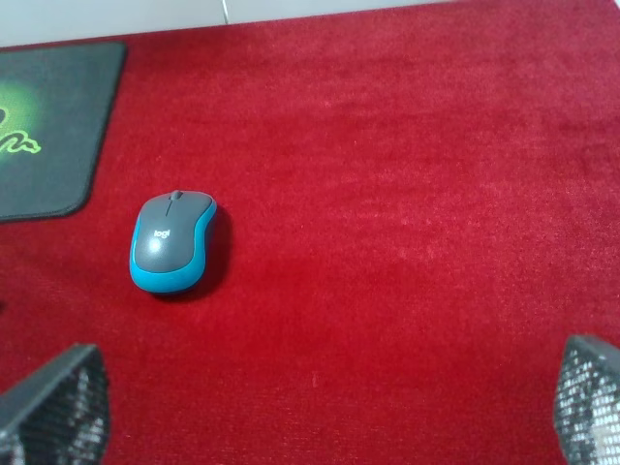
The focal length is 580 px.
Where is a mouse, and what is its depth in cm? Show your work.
Position in the image: (172, 223)
Endpoints: (132, 234), (206, 248)
Span in pixels = √((206 - 132)² + (248 - 234)²) = 75 px
True span ≈ 5.5 cm
Depth = focal length × true span / span in pixels = 580 × 5.5 / 75 = 42.5 cm
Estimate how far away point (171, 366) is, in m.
0.395
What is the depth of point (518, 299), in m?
0.398
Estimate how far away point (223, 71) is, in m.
0.594
